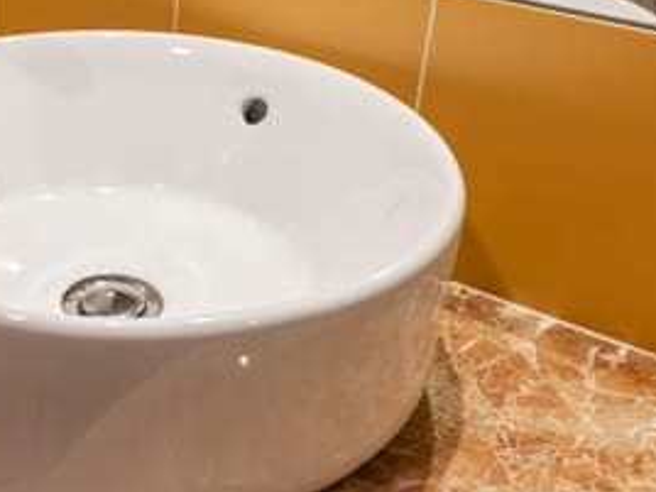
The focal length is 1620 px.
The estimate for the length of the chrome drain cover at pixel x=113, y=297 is 6.4 cm.
